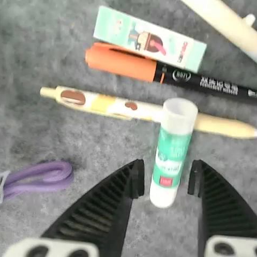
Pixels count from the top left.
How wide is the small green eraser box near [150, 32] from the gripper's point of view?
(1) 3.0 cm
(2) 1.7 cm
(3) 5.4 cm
2
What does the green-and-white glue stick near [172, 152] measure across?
1.9 cm.
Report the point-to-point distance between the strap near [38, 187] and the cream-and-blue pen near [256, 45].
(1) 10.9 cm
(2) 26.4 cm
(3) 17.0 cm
3
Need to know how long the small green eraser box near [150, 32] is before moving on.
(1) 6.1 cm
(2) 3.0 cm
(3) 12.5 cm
1
